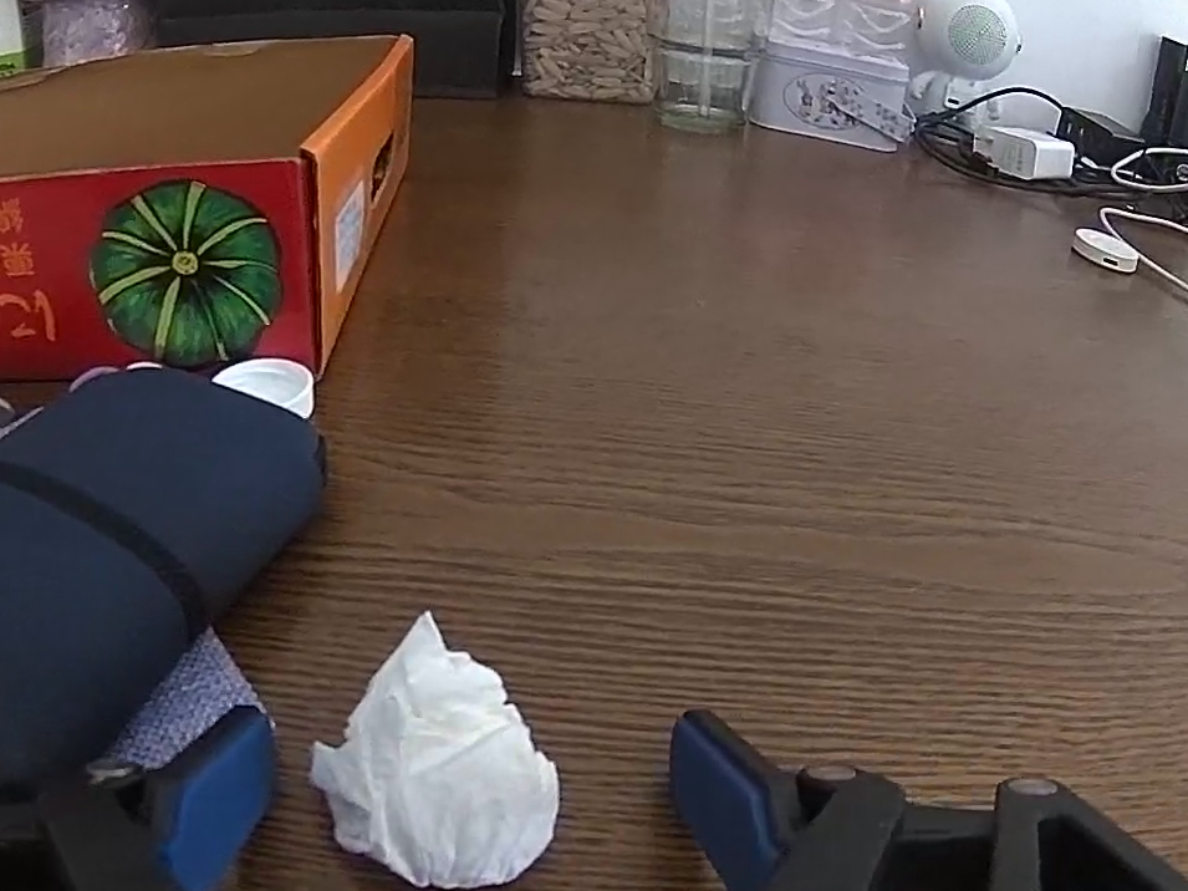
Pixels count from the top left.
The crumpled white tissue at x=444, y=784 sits 142 millimetres from the camera.
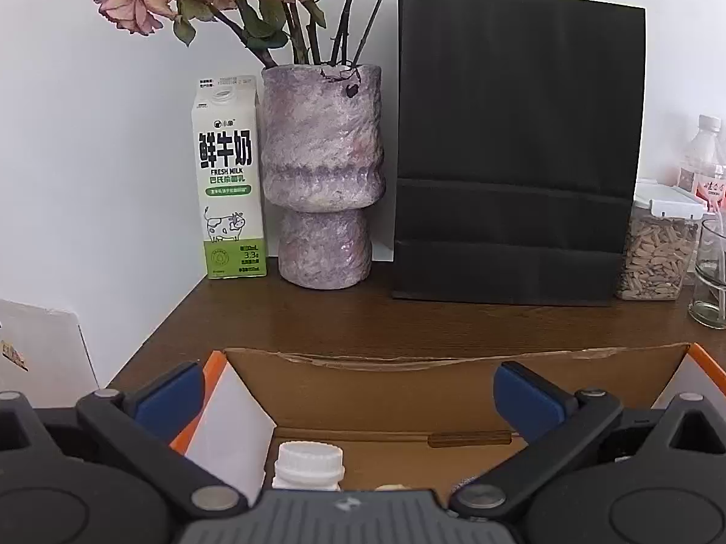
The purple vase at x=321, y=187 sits 445 millimetres from the camera.
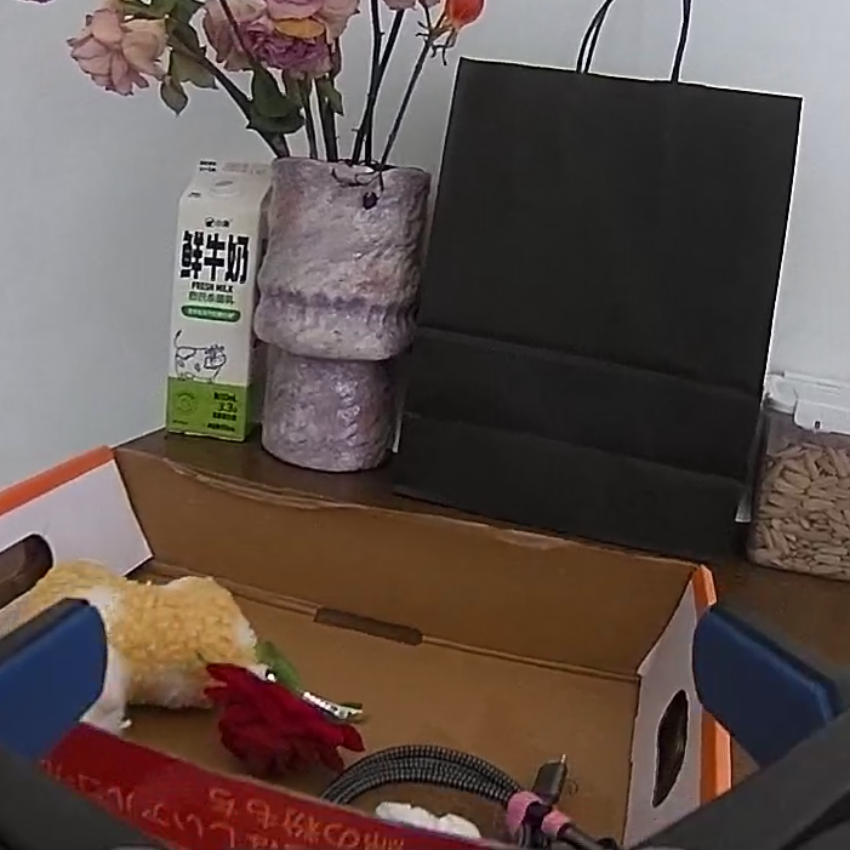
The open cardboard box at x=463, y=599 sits 453 millimetres from the camera.
